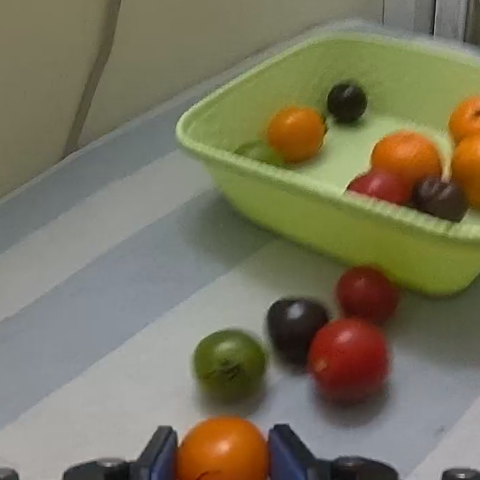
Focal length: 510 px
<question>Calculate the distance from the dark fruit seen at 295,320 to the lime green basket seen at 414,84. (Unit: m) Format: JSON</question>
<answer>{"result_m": 0.21}</answer>
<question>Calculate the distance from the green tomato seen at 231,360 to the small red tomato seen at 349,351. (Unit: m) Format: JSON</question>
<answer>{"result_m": 0.04}</answer>
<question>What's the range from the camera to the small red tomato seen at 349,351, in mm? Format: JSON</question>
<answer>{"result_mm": 178}</answer>
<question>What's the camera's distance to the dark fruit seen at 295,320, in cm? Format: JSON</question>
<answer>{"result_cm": 20}</answer>
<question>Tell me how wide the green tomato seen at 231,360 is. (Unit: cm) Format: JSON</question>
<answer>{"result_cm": 3}</answer>
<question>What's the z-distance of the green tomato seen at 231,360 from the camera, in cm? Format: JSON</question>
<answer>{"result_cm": 19}</answer>
